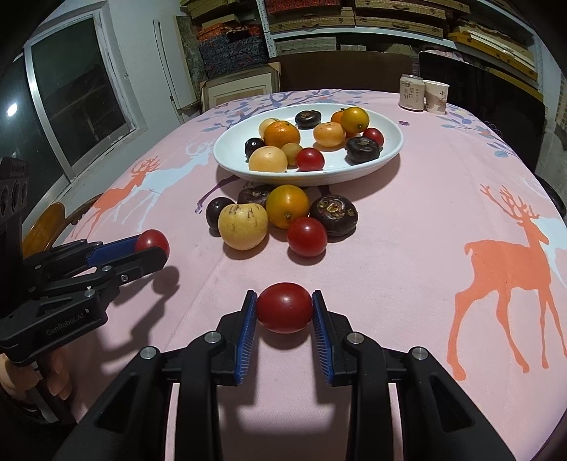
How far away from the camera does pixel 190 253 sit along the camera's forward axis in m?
0.195

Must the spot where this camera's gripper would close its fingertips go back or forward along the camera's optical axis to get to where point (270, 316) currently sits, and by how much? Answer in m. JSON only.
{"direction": "back", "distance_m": 0.020}

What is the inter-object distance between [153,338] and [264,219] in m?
0.133

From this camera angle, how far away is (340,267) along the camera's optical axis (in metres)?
0.159

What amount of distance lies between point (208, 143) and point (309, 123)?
19.9 centimetres

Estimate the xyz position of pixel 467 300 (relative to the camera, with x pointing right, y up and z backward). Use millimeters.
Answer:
(137, -44, -117)

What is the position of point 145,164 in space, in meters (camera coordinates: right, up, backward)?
(-0.290, 0.162, -0.368)

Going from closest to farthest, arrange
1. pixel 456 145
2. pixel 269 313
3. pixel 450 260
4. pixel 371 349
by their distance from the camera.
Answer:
1. pixel 371 349
2. pixel 269 313
3. pixel 450 260
4. pixel 456 145

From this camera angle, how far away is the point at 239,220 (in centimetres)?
16.1

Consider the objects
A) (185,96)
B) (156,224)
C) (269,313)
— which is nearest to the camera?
(269,313)

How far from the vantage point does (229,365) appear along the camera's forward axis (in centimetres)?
6.7

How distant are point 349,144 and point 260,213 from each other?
0.141 meters

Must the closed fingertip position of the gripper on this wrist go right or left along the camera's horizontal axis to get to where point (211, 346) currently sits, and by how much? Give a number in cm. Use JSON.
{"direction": "left", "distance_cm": 2.9}

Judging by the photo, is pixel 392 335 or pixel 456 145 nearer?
pixel 392 335

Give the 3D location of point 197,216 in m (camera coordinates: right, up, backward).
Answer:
(-0.099, 0.028, -0.231)

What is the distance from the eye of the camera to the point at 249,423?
0.094 metres

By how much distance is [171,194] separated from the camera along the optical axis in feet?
0.902

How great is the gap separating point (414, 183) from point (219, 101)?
159.1 centimetres

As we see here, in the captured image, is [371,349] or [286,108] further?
[286,108]

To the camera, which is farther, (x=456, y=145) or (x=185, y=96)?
(x=185, y=96)

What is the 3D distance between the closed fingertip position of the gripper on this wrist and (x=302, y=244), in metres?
0.044

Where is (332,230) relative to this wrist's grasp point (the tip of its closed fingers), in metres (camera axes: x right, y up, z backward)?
(0.036, 0.045, -0.039)

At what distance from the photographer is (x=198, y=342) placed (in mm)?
75

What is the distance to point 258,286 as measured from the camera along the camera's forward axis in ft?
0.523

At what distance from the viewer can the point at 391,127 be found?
251 millimetres

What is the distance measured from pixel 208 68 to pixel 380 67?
1.288m

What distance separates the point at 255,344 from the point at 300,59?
4.902 ft
